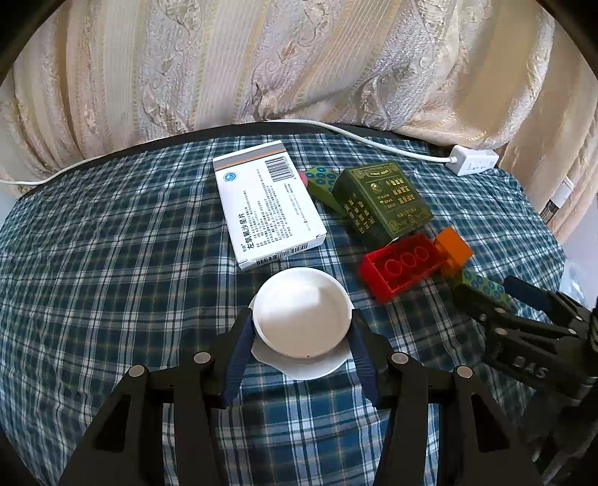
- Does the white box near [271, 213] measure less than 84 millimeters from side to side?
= Yep
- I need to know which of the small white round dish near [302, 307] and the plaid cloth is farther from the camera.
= plaid cloth
